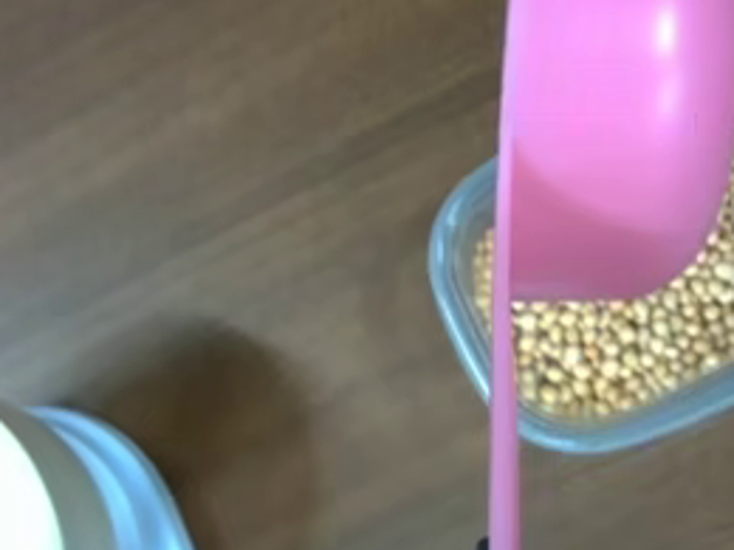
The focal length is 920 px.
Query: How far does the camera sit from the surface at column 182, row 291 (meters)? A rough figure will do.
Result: 0.46 meters
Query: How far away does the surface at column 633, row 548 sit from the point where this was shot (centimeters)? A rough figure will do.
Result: 37 centimeters
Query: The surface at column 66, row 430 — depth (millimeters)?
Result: 434 millimeters
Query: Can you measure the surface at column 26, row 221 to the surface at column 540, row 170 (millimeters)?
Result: 423 millimeters
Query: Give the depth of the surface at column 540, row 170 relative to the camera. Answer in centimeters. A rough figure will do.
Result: 12 centimeters
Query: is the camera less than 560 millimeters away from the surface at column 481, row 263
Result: yep
